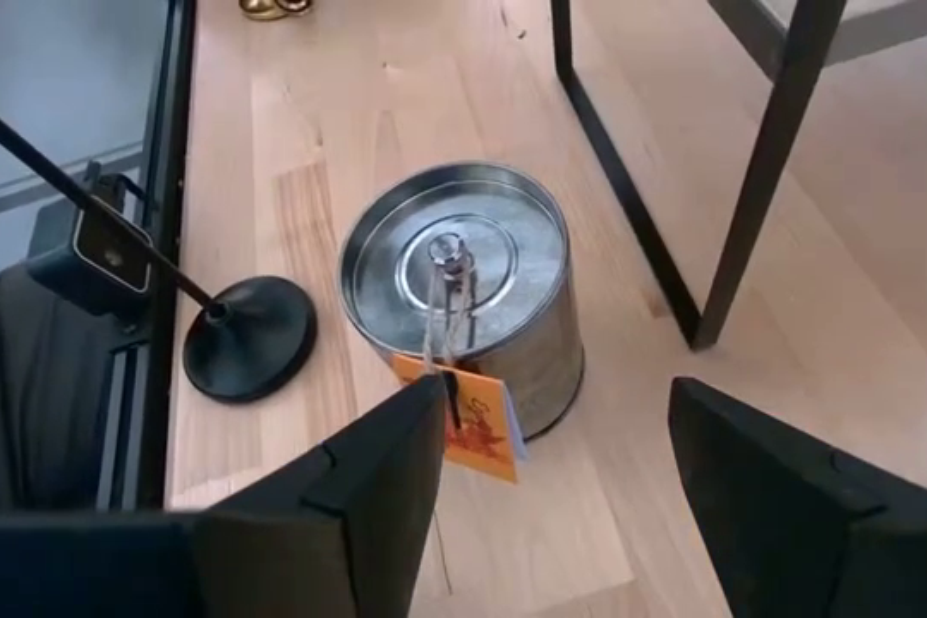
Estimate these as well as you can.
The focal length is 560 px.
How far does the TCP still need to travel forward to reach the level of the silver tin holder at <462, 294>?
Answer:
6.6 cm
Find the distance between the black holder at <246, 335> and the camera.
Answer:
26.8 cm
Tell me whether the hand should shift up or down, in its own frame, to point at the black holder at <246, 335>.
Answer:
down
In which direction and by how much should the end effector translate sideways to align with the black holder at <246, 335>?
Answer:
13.8 cm to the left
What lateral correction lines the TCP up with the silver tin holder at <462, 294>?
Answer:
2.5 cm to the left
